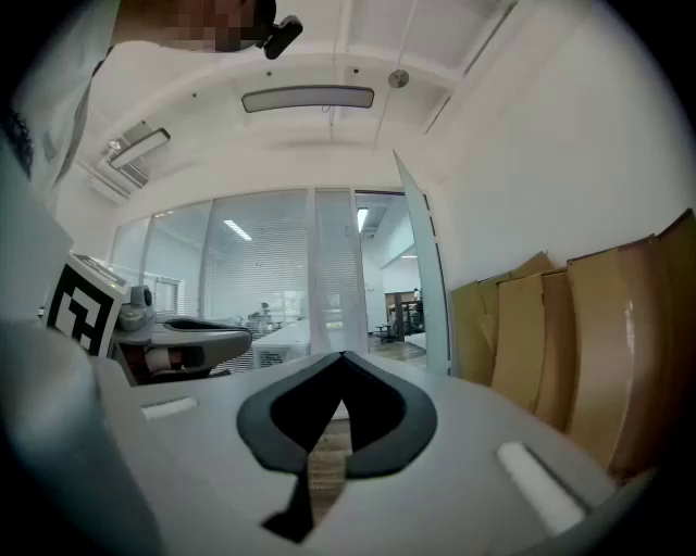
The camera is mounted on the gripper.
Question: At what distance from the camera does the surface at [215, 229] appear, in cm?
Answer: 147.3 cm

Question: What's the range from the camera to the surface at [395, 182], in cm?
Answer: 160.3 cm

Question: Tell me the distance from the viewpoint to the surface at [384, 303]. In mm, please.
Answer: 1404 mm

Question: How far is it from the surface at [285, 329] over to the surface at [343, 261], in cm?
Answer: 79.0 cm

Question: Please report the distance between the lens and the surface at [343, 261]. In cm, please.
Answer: 145.6 cm

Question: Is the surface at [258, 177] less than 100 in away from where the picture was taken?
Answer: yes

